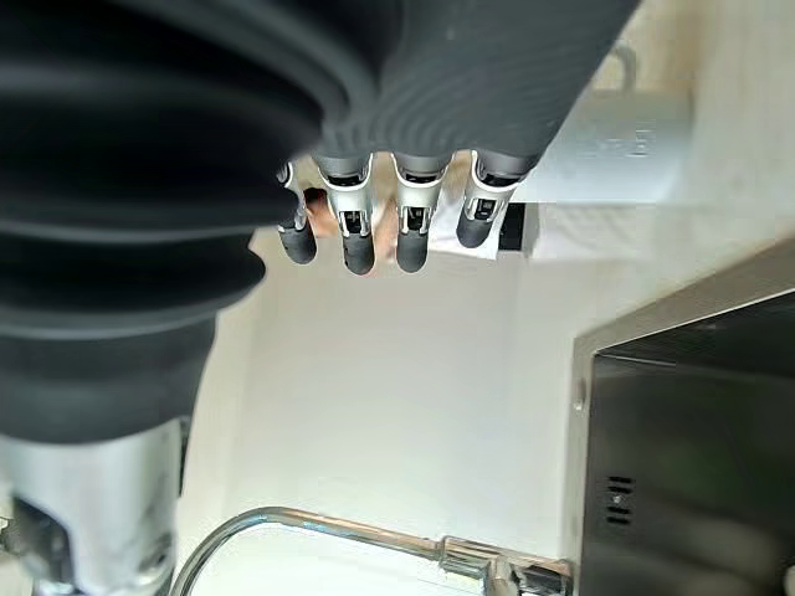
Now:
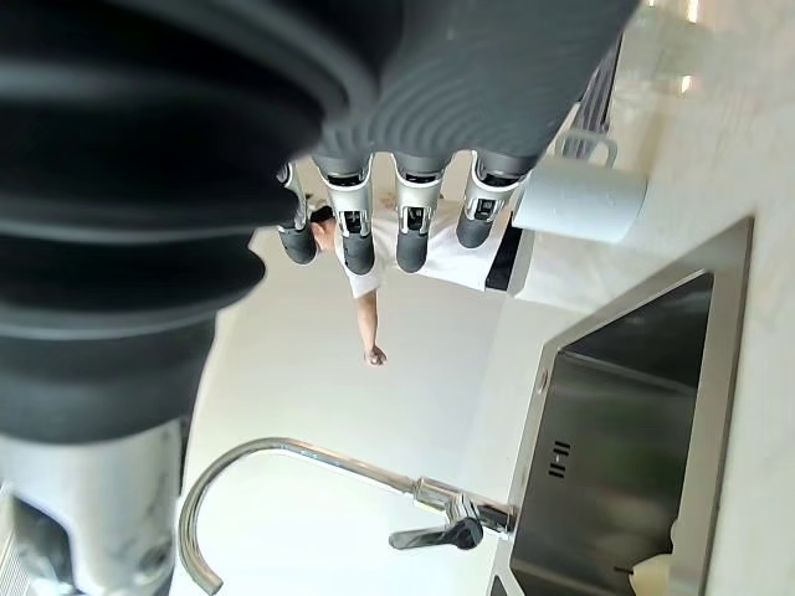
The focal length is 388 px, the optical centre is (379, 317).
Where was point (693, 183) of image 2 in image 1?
[785, 96]
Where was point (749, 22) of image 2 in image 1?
out of view
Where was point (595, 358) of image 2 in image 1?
[652, 359]
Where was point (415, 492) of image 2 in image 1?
[439, 558]
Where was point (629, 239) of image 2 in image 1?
[678, 194]
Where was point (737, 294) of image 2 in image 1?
out of view
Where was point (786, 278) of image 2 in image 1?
out of view
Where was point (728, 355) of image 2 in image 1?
out of view
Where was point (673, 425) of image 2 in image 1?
[771, 431]
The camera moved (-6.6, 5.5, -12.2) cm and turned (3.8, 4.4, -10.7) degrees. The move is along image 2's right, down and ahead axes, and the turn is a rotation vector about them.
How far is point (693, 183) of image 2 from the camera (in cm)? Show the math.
In image 1: (785, 96)
Lens distortion: too large to triangulate
Estimated depth ≈ 32.1 cm
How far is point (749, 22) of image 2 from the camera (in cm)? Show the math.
In image 1: out of view, so can't triangulate
Estimated depth ≈ 29.5 cm
